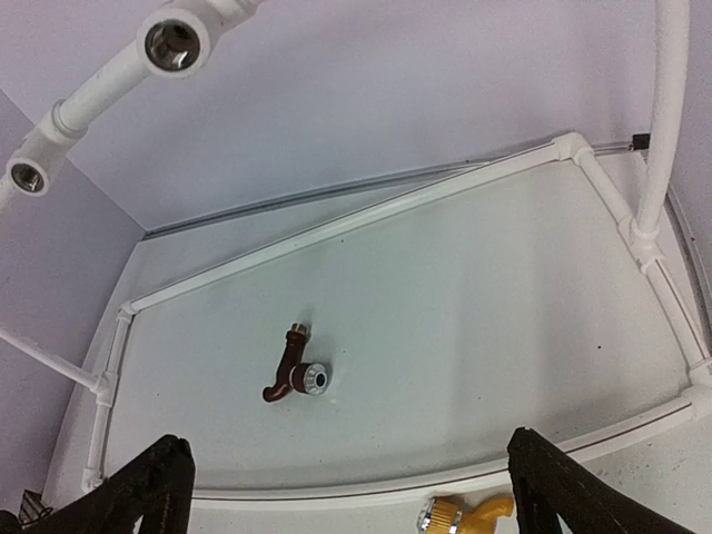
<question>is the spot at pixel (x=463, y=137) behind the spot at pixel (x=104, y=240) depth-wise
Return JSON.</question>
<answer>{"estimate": false}</answer>
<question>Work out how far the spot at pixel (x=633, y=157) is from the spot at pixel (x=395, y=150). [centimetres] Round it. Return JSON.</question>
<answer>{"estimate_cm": 38}</answer>
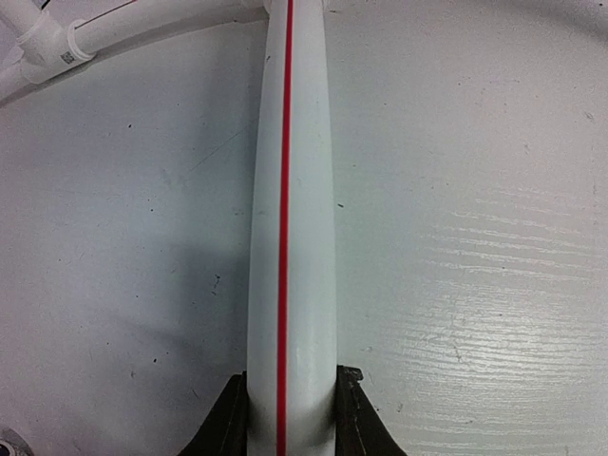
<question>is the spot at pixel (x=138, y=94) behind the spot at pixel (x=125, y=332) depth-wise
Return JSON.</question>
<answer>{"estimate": true}</answer>
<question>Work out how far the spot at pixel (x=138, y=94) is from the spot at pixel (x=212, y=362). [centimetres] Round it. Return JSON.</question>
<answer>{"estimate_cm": 14}</answer>
